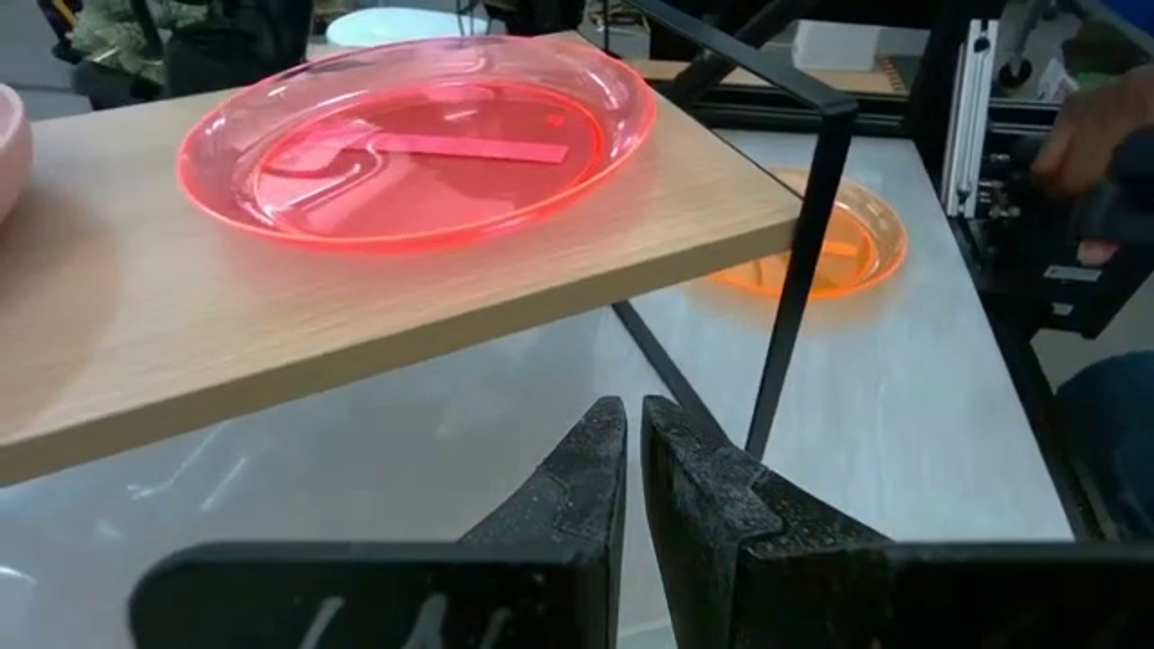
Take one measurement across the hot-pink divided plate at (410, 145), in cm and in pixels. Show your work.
True span ~ 15.4 cm
Edge pixels: (182, 183), (654, 105)
Span in the image = sqrt((654 - 182)**2 + (183 - 105)**2) = 478 px
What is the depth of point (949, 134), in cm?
46.5
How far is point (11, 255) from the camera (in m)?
0.174
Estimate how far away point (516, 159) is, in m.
0.202
